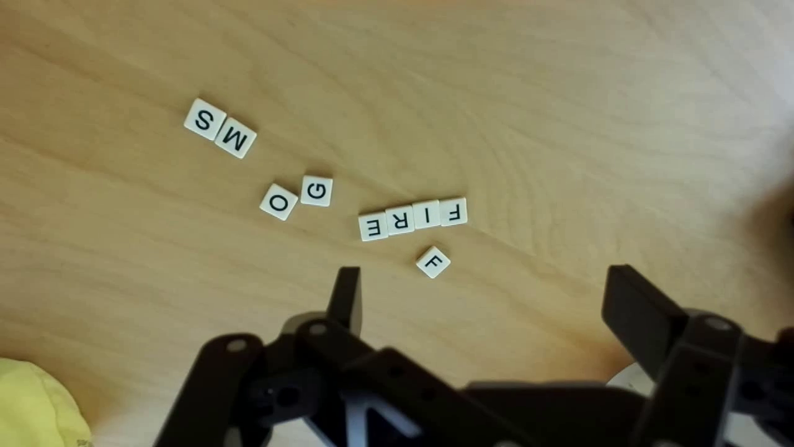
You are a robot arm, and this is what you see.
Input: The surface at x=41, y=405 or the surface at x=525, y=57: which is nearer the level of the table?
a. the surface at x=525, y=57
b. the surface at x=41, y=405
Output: a
